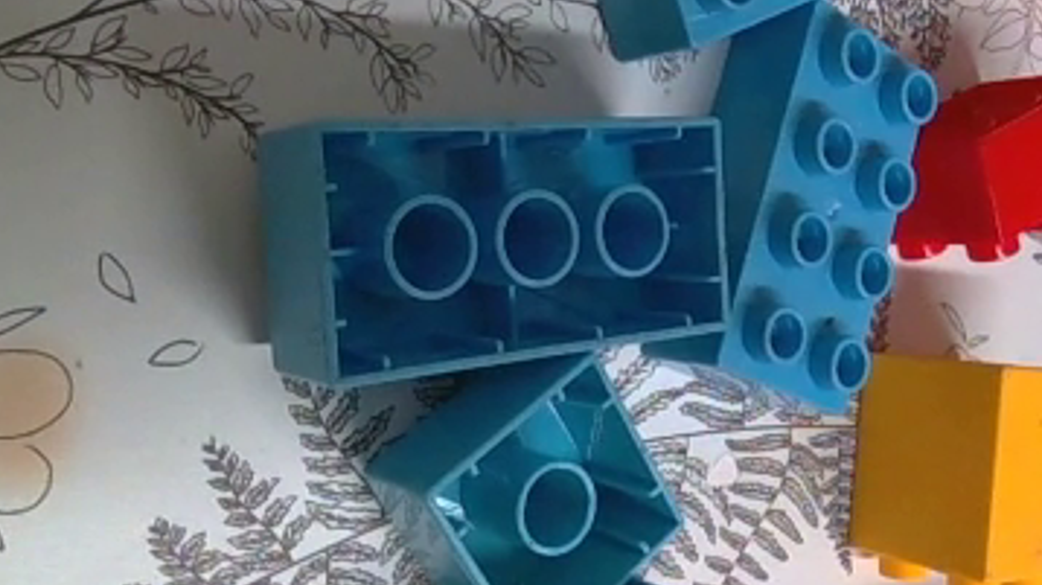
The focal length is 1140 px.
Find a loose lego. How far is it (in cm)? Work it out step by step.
Pixel: (513, 344)
Edge pixels: (265, 258), (721, 235)
Span in the image = √((721 - 265)² + (258 - 235)²) = 457 px
Real span ≈ 6.6 cm
Depth = focal length × real span / span in the image = 1140 × 6.6 / 457 = 16.5 cm
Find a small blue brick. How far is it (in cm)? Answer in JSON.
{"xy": [542, 504], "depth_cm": 16.0}
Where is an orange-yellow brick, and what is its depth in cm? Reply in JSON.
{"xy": [973, 475], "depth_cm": 20.1}
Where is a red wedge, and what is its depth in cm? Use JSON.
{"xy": [1031, 155], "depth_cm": 20.2}
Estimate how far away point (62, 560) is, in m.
0.14
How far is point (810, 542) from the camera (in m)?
0.22
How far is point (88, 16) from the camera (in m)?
0.14
